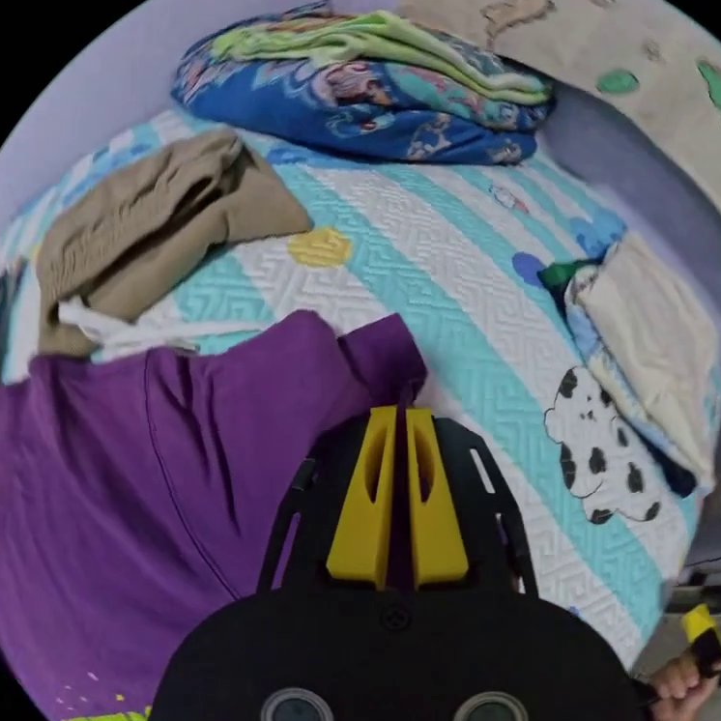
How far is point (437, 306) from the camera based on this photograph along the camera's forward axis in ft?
0.81

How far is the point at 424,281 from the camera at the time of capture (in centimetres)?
26.1

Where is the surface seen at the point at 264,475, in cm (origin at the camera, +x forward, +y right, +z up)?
(15.4, -6.2, -6.8)

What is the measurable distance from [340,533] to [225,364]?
0.16 metres

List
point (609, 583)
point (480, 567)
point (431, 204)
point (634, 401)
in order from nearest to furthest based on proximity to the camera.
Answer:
point (480, 567)
point (609, 583)
point (634, 401)
point (431, 204)

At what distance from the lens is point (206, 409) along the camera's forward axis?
6.69 inches

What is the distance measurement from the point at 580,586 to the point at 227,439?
0.31 m

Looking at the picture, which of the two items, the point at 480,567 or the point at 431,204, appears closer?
the point at 480,567

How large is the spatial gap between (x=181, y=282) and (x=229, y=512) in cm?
20.3

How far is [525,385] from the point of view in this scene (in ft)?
0.72

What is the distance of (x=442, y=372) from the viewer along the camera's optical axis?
214mm

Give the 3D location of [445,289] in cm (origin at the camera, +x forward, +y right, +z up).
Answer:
(26.0, 8.2, 7.3)

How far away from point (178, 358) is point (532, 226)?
49.7 centimetres

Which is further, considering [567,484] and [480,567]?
[567,484]

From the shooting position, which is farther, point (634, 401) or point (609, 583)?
point (634, 401)

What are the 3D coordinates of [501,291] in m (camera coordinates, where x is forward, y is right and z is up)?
(0.273, 0.152, 0.082)

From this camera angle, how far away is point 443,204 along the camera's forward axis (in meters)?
0.34

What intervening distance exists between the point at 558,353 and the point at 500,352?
0.08 meters

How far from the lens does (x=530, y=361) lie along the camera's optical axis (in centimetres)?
23.4

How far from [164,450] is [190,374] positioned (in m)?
0.06

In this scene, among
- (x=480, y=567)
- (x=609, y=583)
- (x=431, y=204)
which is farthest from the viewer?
(x=431, y=204)

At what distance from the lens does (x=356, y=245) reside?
0.899ft

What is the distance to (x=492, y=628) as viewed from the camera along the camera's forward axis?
31mm
